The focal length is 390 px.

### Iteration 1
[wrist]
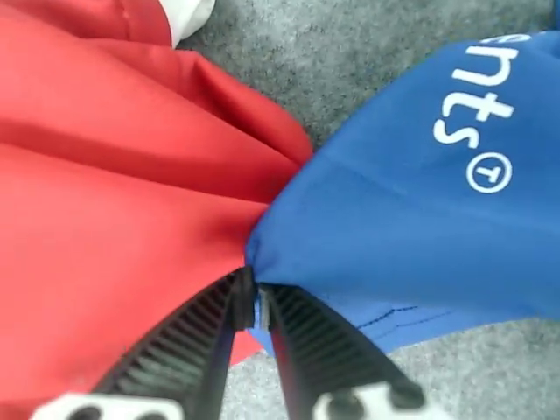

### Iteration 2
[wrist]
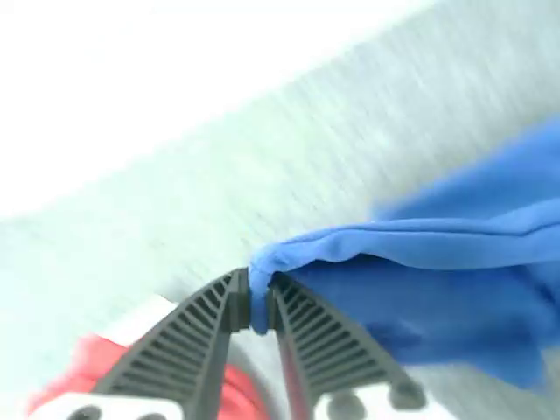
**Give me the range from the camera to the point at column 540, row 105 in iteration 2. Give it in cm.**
The depth at the point at column 540, row 105 in iteration 2 is 34.1 cm.

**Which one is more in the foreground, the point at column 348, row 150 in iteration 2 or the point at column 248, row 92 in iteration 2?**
Measured from the camera, the closer of the point at column 348, row 150 in iteration 2 and the point at column 248, row 92 in iteration 2 is the point at column 348, row 150 in iteration 2.

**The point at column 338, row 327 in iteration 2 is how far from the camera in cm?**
From the lens, the point at column 338, row 327 in iteration 2 is about 9.9 cm away.

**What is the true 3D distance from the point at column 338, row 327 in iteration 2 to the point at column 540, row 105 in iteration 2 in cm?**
A straight line from the point at column 338, row 327 in iteration 2 to the point at column 540, row 105 in iteration 2 would be 34.3 cm long.

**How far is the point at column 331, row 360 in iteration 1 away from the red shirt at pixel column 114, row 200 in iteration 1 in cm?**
Between the point at column 331, row 360 in iteration 1 and the red shirt at pixel column 114, row 200 in iteration 1, the distance is 6.9 cm.

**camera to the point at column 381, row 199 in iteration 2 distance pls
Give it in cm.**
From where the picture was taken, the point at column 381, row 199 in iteration 2 is about 36.1 cm away.

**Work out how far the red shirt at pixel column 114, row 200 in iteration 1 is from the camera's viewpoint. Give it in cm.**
The red shirt at pixel column 114, row 200 in iteration 1 appears at a camera distance of 10.6 cm.

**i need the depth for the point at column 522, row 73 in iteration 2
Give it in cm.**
The picture puts the point at column 522, row 73 in iteration 2 at a depth of 35.6 cm.

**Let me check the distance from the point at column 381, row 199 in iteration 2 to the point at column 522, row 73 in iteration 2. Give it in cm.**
The distance from the point at column 381, row 199 in iteration 2 to the point at column 522, row 73 in iteration 2 is 16.9 cm.

